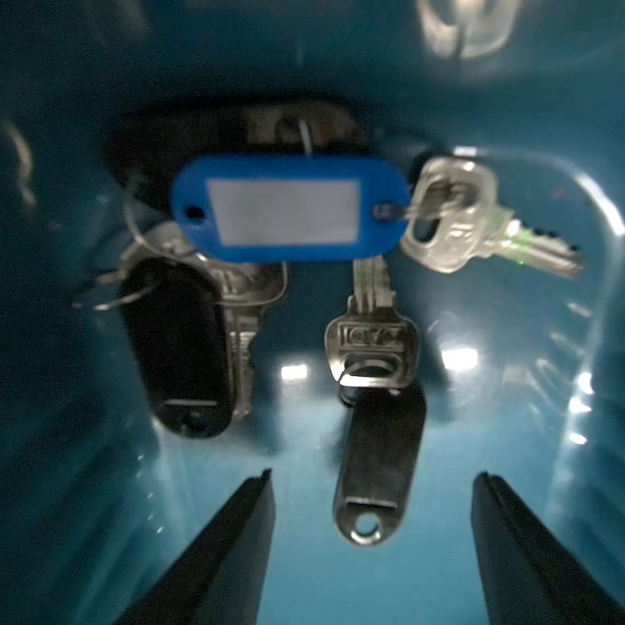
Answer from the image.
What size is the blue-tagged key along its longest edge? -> 1.5 inches
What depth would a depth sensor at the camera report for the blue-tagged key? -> 2.7 inches
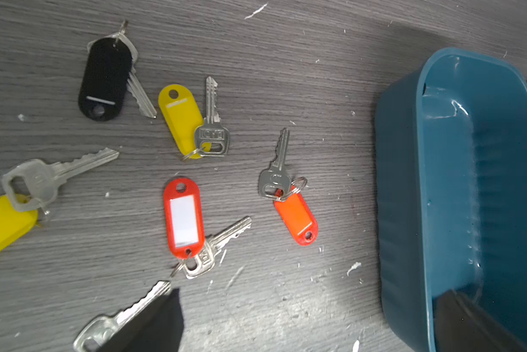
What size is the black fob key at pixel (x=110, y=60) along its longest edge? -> 2.0 inches
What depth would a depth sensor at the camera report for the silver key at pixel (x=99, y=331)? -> 6.5 inches
